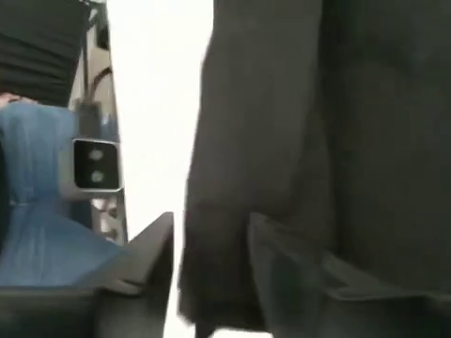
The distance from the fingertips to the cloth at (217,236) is 0.7 cm.
